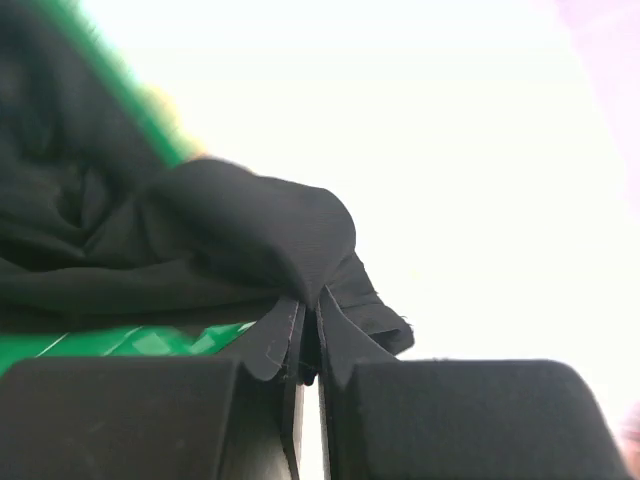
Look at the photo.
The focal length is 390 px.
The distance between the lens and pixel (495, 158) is 50.6 cm.
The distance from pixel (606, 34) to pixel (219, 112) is 48.5 cm.
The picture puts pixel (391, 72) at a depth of 42.7 cm.
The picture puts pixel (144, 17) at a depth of 30.5 cm.
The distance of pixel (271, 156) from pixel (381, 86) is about 15.7 cm.
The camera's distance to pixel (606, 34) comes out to 47.6 cm.
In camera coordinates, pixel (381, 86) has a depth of 41.9 cm.
